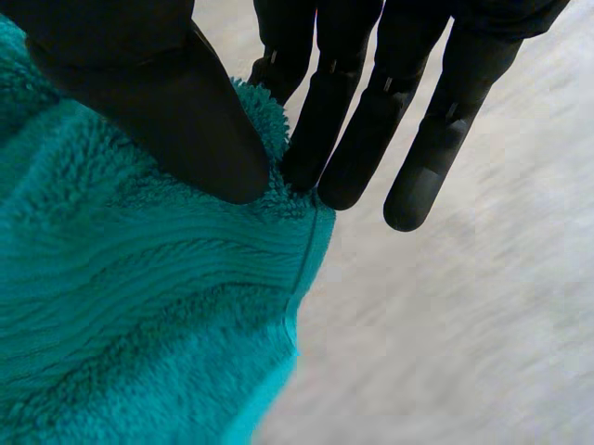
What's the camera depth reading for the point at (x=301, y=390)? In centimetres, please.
about 48.6 centimeters

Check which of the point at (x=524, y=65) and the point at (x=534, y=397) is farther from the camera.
the point at (x=524, y=65)

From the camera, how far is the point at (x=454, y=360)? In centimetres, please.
about 50.4 centimeters

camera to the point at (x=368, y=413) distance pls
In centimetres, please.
about 48.3 centimeters

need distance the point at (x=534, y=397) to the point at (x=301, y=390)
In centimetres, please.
about 32.0 centimeters

